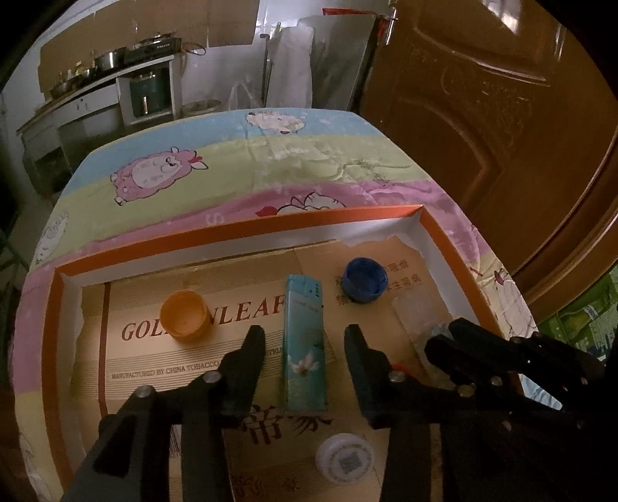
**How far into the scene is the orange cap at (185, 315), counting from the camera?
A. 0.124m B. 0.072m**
A

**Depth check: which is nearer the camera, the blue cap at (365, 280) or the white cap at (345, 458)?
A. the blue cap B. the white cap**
B

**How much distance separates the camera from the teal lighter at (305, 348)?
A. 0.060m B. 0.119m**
B

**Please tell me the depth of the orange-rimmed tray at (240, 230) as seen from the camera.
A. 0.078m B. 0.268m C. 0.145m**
C

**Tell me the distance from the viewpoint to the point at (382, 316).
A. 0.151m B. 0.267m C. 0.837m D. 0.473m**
A

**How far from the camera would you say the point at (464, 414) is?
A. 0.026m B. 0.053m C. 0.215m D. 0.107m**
B

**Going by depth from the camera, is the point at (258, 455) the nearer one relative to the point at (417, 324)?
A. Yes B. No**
A

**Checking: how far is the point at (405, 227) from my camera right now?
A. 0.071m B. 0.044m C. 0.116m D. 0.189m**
D

